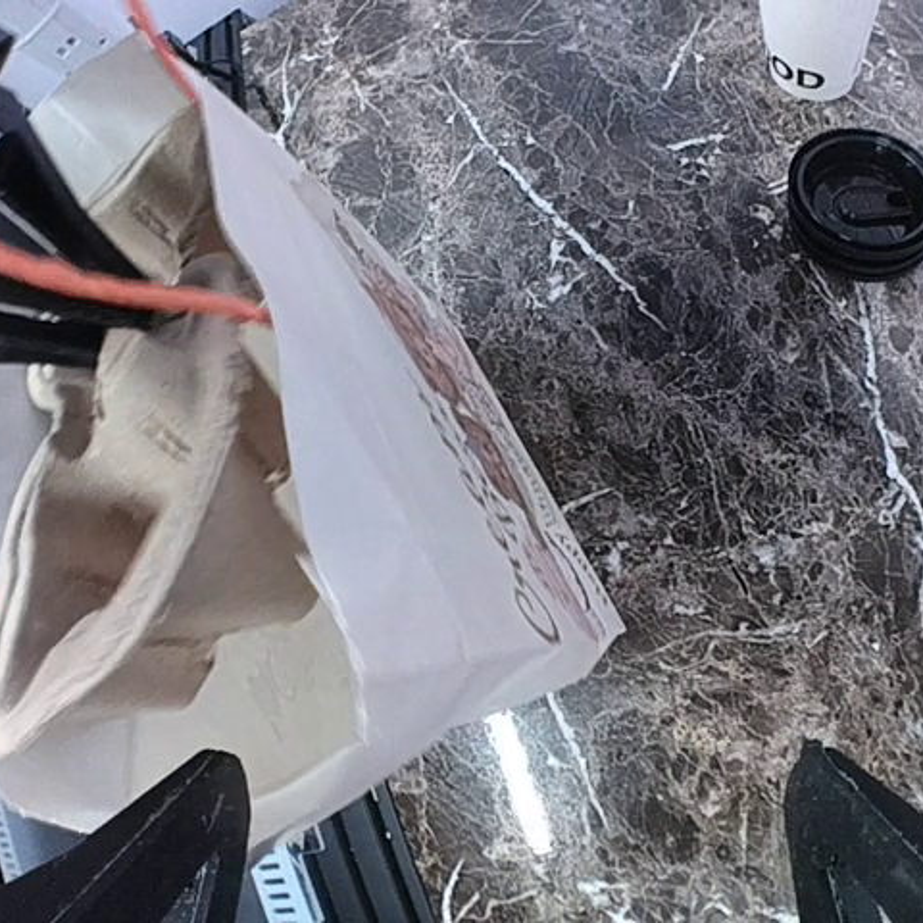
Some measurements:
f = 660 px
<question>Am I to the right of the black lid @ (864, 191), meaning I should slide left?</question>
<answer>nope</answer>
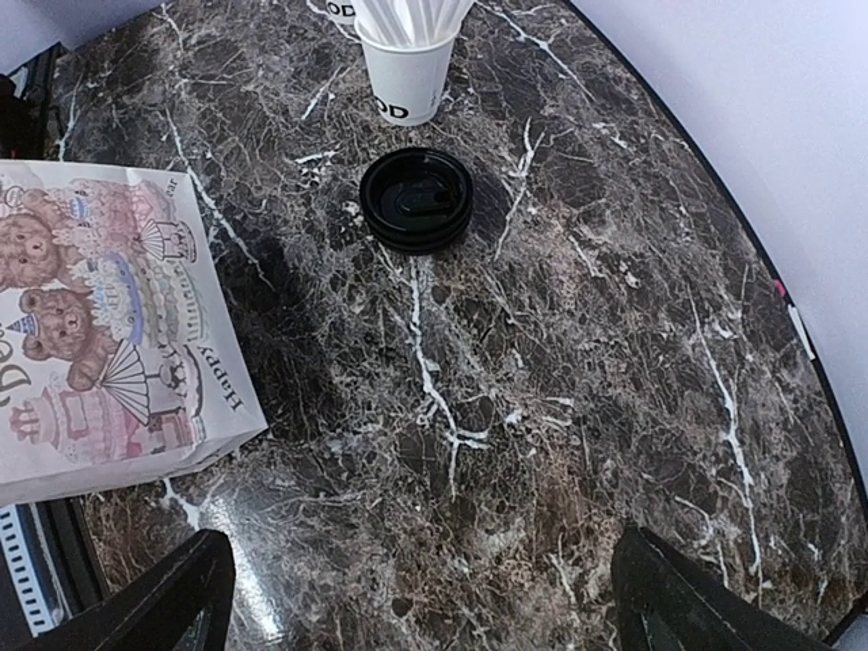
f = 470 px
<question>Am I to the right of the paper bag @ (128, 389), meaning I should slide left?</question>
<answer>yep</answer>
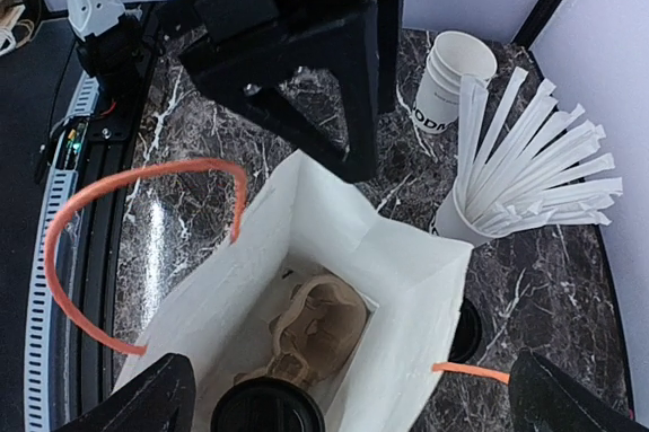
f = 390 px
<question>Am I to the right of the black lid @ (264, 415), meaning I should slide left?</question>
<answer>yep</answer>
